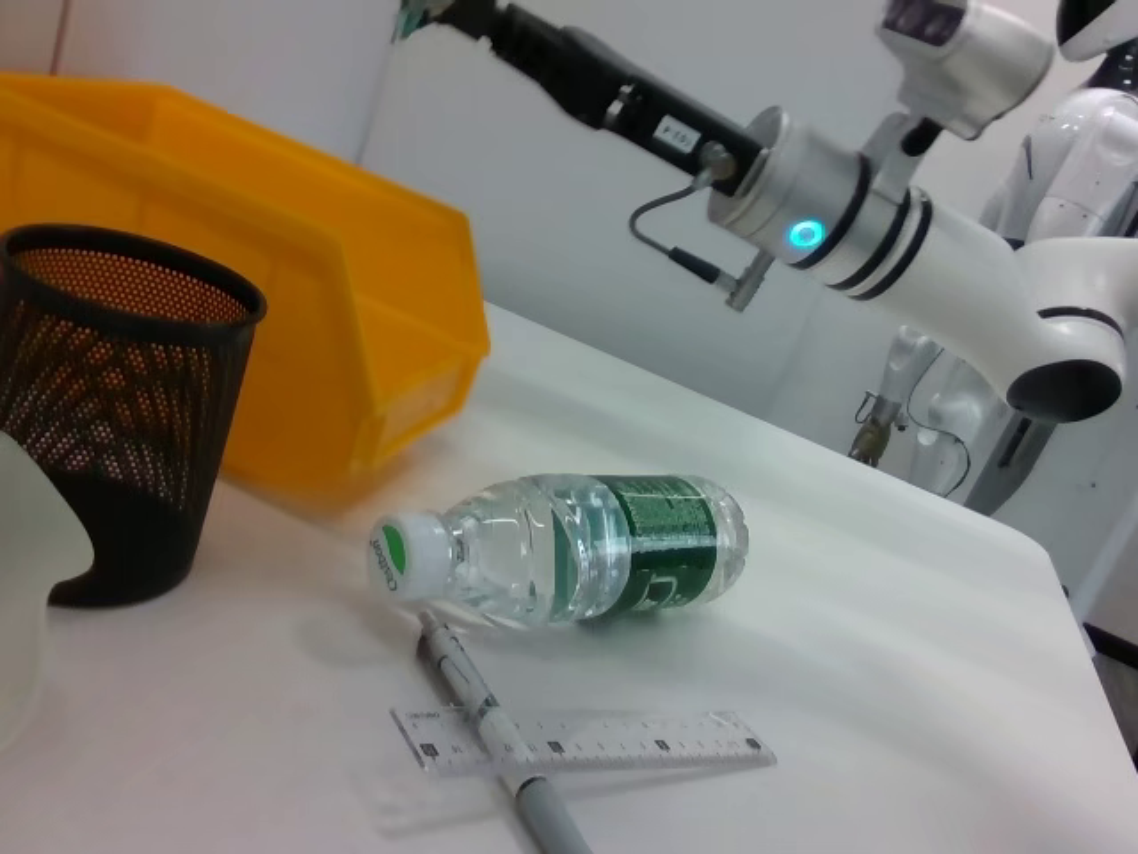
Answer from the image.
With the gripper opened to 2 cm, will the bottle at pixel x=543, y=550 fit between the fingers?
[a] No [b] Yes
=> [a] No
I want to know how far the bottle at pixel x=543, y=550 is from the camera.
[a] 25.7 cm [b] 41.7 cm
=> [b] 41.7 cm
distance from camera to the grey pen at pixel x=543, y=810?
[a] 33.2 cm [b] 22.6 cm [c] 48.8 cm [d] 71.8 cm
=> [a] 33.2 cm
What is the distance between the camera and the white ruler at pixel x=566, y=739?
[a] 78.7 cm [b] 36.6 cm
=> [b] 36.6 cm
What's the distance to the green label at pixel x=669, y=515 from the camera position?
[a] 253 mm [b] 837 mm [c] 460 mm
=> [c] 460 mm
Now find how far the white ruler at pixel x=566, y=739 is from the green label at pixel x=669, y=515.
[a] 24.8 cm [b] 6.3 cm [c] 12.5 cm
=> [c] 12.5 cm
